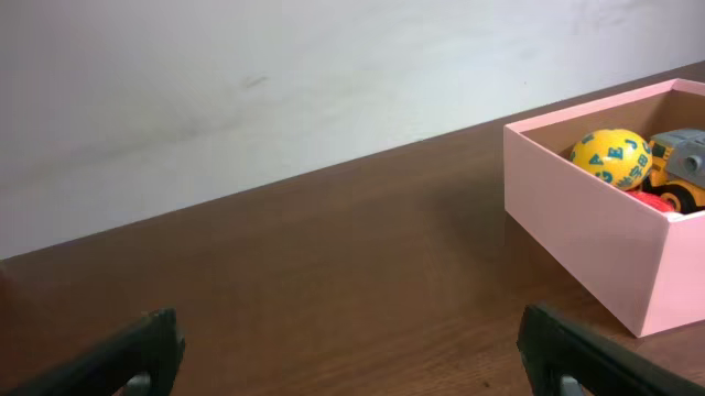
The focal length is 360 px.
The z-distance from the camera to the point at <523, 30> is 23 inches.
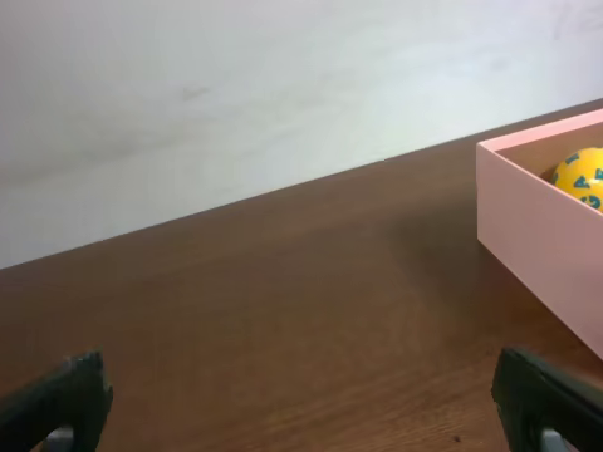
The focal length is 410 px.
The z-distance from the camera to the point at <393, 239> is 18 inches.
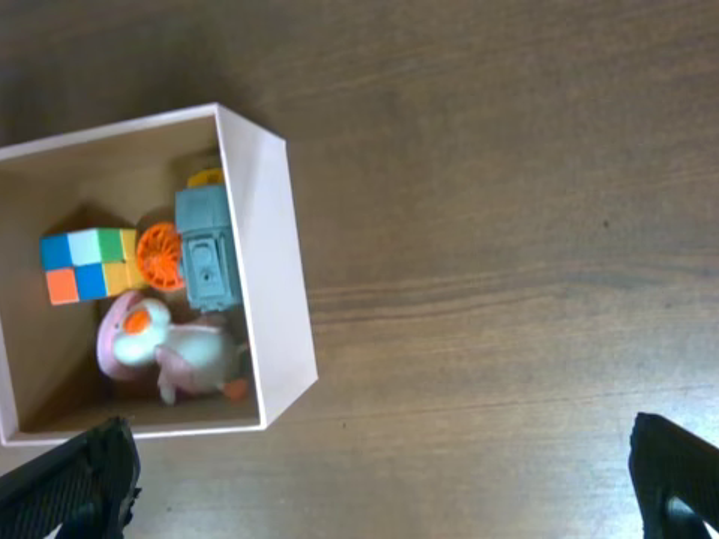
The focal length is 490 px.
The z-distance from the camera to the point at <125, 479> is 4 inches.
